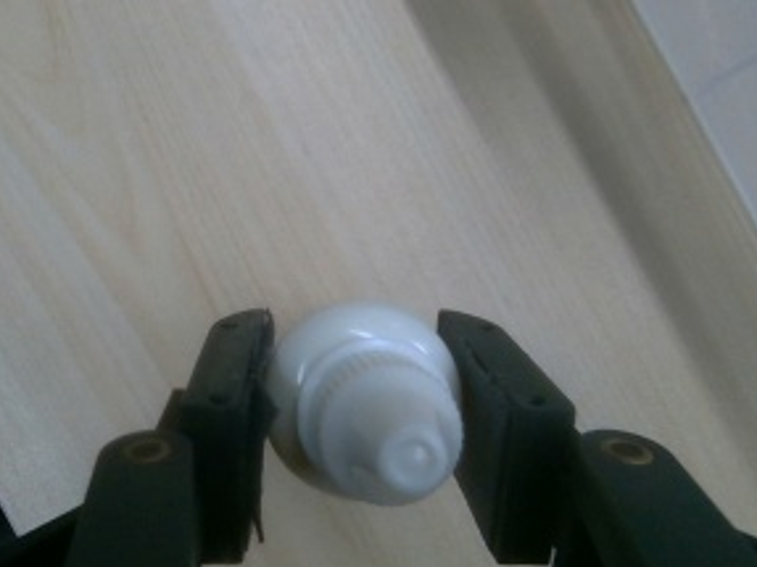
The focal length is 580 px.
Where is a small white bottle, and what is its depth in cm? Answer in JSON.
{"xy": [362, 375], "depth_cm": 7.7}
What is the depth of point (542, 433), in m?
0.073
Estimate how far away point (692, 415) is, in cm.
16.0
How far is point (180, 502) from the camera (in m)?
0.060
